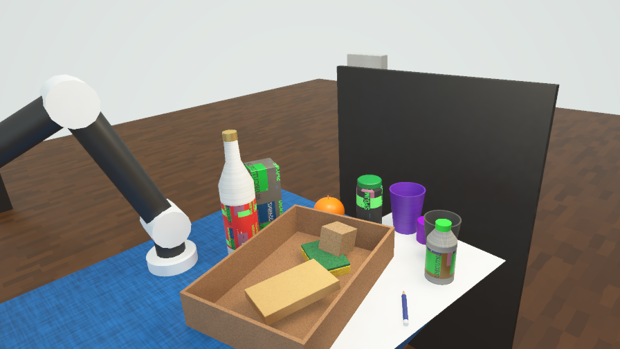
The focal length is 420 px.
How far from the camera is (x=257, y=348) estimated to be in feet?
2.21

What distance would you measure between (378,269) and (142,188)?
50.6 cm

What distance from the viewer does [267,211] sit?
0.98 m

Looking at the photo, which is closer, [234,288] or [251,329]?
[251,329]

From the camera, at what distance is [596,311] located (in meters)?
1.68

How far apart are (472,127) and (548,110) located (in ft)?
0.63

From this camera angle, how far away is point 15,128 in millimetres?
713

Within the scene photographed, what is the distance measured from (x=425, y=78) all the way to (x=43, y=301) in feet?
3.53

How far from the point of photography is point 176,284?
0.88 metres

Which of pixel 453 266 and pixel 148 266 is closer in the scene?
pixel 453 266

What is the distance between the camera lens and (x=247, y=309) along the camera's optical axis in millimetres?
792

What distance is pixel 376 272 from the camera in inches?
33.38

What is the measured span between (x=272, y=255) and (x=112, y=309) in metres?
0.34

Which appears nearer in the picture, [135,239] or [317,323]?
[317,323]

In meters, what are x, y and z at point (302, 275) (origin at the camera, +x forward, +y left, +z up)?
(0.807, 0.015, -0.197)

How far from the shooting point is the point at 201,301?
0.71m

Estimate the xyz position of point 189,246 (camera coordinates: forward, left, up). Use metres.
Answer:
(0.951, 0.277, -0.166)
